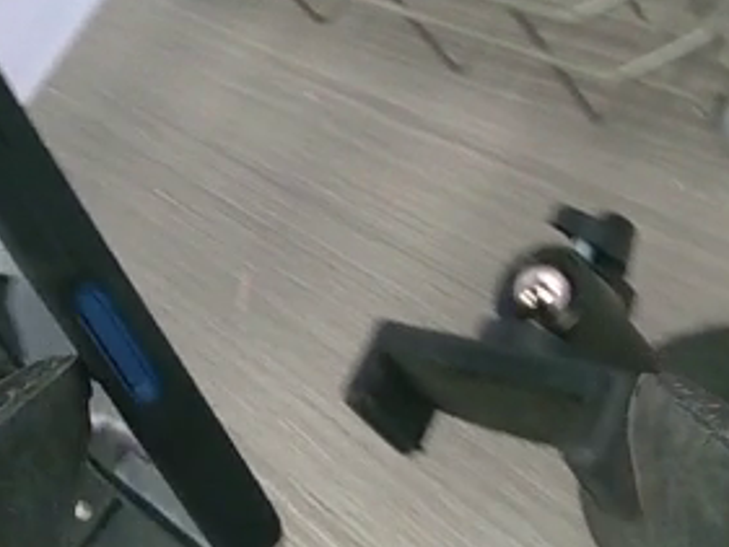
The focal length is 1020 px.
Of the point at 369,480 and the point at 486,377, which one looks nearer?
the point at 486,377

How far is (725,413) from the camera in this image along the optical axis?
0.12m

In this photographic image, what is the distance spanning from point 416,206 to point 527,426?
28.9cm

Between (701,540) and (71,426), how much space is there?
0.08 metres

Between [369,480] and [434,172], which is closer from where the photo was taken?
[369,480]

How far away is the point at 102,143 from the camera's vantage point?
69.4cm

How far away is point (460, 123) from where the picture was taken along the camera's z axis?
52.8 cm

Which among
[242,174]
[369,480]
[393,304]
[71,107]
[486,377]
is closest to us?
[486,377]

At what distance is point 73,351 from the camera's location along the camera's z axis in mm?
141

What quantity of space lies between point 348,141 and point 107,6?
11.85 inches

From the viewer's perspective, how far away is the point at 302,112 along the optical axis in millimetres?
598

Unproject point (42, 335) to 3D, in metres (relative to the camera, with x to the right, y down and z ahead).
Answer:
(-0.048, 0.009, 0.153)

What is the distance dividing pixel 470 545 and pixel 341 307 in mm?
146

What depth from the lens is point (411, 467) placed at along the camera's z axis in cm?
45.9

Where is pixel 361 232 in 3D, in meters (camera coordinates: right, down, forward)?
(-0.001, -0.022, 0.534)

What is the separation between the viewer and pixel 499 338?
24.1 centimetres

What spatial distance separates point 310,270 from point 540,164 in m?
0.14

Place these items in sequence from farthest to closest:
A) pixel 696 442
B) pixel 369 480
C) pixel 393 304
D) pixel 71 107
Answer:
pixel 71 107, pixel 393 304, pixel 369 480, pixel 696 442

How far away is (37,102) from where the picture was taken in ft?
2.50

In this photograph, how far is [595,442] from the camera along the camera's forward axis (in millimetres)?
215

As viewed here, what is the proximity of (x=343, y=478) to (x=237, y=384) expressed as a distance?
91 millimetres

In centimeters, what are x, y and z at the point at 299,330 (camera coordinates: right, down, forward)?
(-3.4, 3.0, 52.9)
